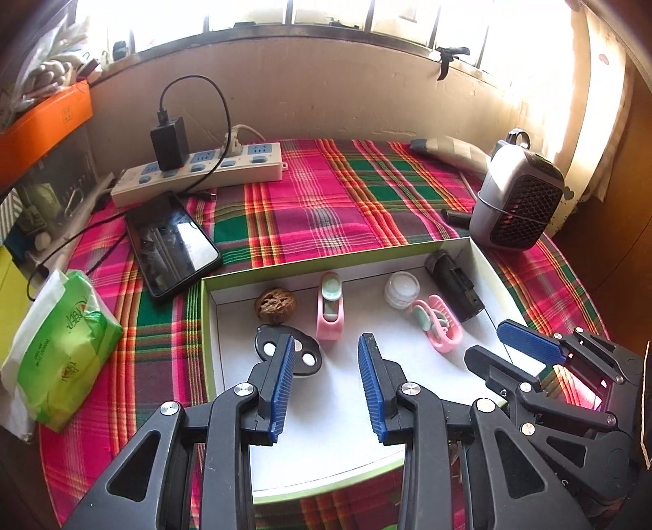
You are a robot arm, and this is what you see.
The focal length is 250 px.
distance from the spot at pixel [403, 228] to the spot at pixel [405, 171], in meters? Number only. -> 0.155
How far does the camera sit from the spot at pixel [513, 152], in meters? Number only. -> 0.177
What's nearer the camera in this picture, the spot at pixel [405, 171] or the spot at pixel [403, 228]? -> spot at pixel [403, 228]
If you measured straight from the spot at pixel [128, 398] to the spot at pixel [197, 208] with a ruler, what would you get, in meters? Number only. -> 0.217
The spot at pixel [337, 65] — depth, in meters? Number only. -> 0.321
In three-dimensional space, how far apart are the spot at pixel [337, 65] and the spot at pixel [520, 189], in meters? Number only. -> 0.357
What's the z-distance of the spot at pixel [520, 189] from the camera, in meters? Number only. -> 0.191
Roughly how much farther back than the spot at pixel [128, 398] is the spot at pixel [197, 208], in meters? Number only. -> 0.131
